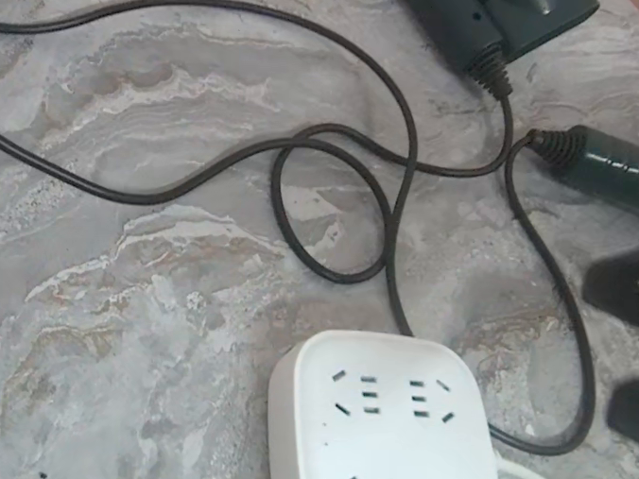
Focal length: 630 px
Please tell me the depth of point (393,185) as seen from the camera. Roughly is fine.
383 mm
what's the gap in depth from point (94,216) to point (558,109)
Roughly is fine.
209 mm
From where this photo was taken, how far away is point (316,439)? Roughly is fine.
256 mm
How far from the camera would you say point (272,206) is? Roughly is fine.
334 mm
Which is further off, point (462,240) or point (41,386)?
point (462,240)
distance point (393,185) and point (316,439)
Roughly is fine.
169 mm
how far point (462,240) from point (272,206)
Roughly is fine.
120 mm
